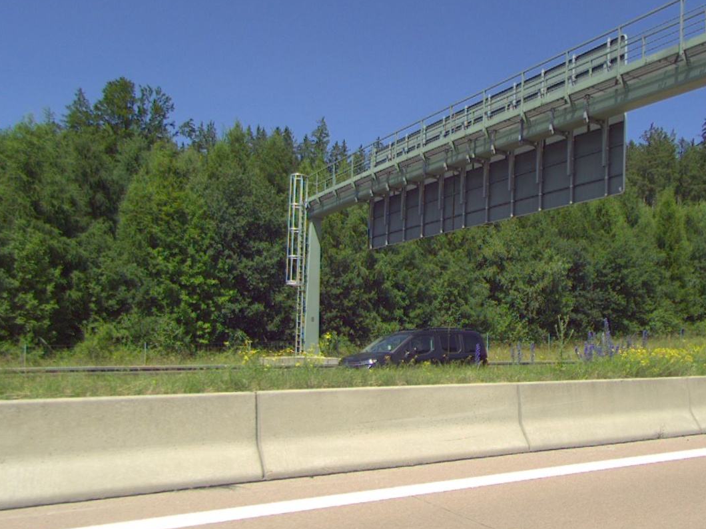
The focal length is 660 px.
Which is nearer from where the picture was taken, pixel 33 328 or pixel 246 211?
pixel 33 328

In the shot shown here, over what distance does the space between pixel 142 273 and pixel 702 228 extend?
51826mm

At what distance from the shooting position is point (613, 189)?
17.3 metres

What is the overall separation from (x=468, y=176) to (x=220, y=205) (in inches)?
783

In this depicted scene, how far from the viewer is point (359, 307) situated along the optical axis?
40.2 metres

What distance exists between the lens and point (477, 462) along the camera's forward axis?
6.91 meters

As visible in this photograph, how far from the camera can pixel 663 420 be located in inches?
372

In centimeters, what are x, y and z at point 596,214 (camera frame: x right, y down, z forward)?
(2129, -413, 5785)

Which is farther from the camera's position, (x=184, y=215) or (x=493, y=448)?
(x=184, y=215)

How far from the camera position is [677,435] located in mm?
8969

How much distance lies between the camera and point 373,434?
7024 mm

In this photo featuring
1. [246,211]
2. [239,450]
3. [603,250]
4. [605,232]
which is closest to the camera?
[239,450]

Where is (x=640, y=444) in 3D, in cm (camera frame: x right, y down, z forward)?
(363, 220, 814)

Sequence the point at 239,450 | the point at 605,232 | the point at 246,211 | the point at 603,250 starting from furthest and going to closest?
1. the point at 605,232
2. the point at 603,250
3. the point at 246,211
4. the point at 239,450

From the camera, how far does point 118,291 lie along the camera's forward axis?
118ft

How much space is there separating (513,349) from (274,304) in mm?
29864

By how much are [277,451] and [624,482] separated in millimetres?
3344

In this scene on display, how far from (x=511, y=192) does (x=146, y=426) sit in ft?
54.3

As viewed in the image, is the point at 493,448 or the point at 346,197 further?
the point at 346,197

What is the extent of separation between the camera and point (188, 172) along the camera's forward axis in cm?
4040

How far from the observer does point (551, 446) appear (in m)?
7.92

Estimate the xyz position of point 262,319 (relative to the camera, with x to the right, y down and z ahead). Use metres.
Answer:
(-5.56, 3.25, 39.80)

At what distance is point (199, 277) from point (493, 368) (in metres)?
30.0
